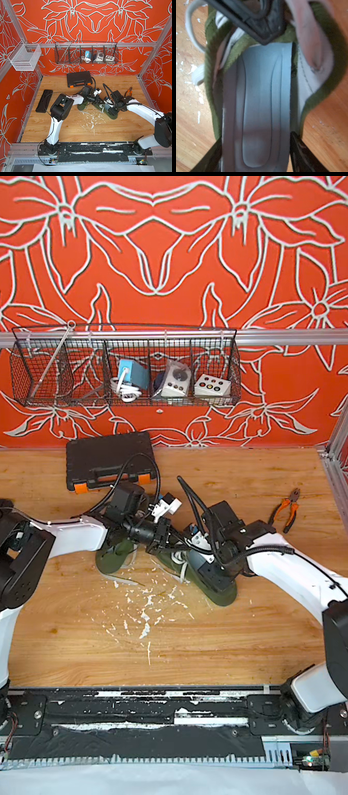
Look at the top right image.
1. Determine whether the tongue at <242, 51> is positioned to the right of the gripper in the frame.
No
